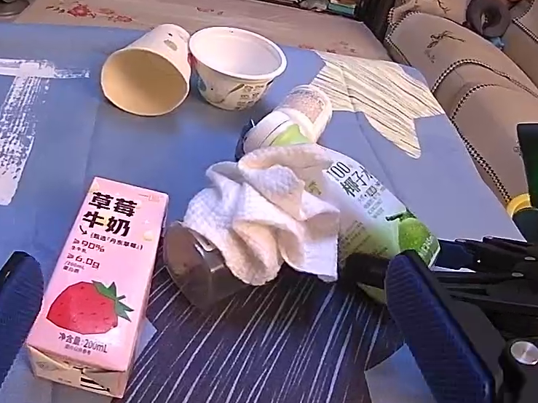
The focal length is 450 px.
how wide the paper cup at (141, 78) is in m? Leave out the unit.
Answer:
0.083
